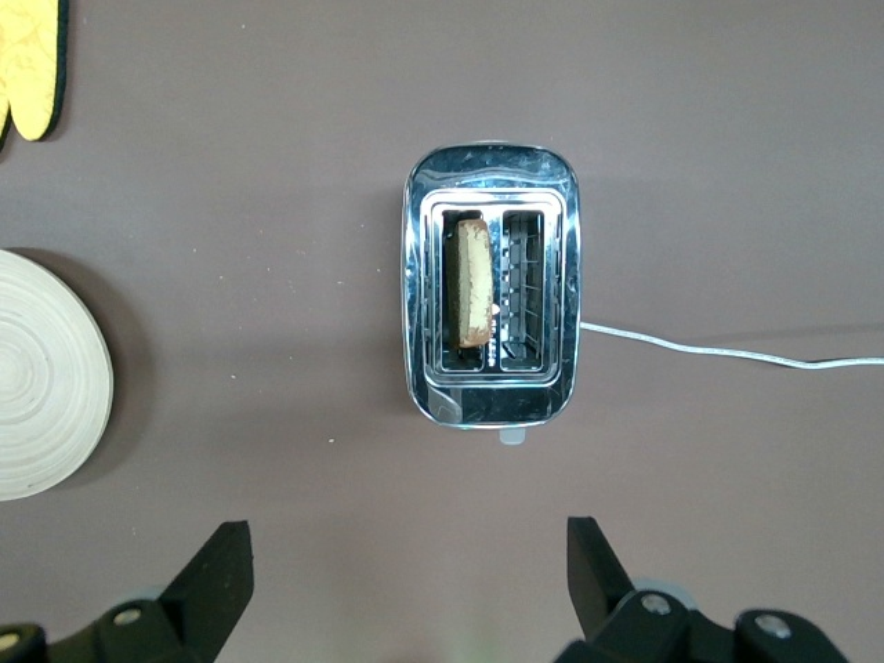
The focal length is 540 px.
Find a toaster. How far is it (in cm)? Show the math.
Pixel: (491, 181)
Edges: (488, 142), (503, 429)
Size in pixels = √((503 − 488)² + (429 − 142)²) = 287 px
Physical size ≈ 24.6 cm
Distance = focal length × physical size / size in pixels = 540 × 24.6 / 287 = 46.3 cm
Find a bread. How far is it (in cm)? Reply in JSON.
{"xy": [474, 285], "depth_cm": 41.1}
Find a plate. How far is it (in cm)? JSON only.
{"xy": [42, 373], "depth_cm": 63.6}
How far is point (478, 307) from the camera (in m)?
0.41
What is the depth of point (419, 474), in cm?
66.6
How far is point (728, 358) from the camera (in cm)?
64.6
